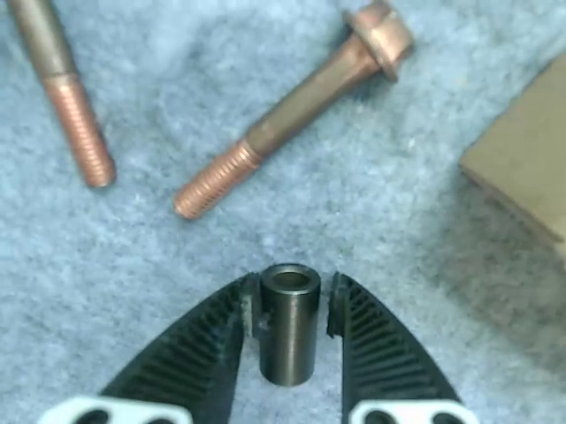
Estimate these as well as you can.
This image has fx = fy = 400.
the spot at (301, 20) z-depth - 10 cm
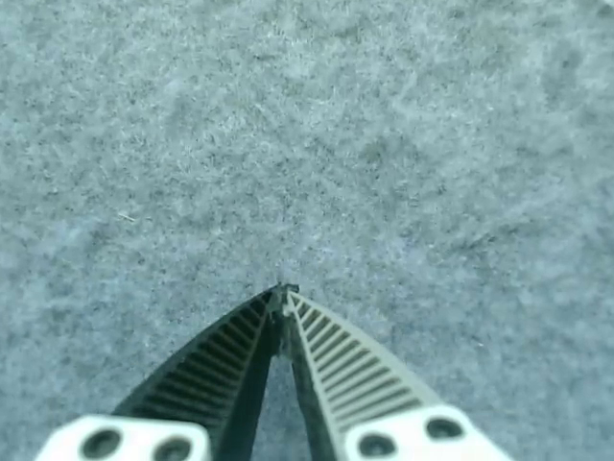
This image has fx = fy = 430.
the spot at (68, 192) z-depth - 14 cm
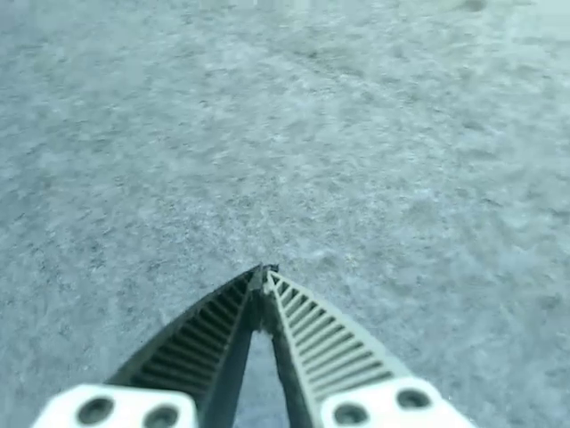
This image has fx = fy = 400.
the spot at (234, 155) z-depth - 21 cm
